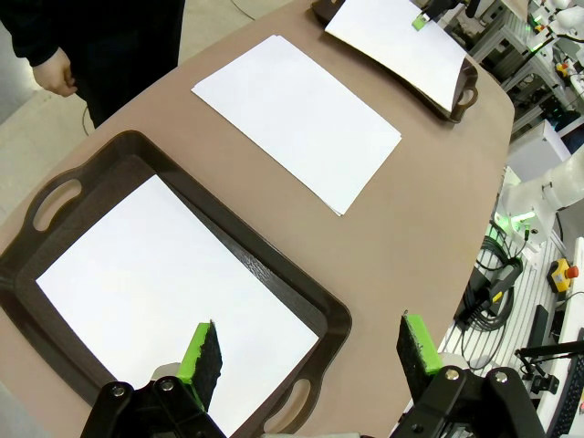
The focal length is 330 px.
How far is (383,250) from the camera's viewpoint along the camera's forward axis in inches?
18.81

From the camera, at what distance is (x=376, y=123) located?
0.552 meters

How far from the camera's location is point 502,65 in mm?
2061

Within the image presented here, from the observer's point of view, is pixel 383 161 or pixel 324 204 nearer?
pixel 324 204

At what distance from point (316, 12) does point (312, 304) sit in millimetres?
546

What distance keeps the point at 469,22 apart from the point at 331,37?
3028 mm

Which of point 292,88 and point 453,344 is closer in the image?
point 292,88

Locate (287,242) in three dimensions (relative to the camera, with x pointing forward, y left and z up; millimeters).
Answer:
(436, 5, -28)

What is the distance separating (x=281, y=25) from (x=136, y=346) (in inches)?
23.53

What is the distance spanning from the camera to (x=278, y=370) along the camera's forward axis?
374 mm

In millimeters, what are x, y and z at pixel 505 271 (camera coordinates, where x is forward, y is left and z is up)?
(693, -531, -126)

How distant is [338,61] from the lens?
1.889 ft

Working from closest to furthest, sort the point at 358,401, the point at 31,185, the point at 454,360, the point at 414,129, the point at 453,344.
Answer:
the point at 454,360 → the point at 358,401 → the point at 414,129 → the point at 453,344 → the point at 31,185

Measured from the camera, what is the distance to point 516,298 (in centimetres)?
73.9

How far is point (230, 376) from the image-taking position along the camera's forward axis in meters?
0.355

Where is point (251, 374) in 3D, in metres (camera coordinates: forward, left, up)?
(0.363, 0.048, -0.184)

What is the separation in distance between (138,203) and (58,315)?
0.573 feet

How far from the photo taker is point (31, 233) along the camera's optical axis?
1.040ft

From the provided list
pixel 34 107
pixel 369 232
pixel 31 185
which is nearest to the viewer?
pixel 369 232

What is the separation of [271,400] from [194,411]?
1.056 ft

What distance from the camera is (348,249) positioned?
1.508ft

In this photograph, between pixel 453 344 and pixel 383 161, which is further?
pixel 453 344

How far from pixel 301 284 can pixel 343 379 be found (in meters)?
0.143
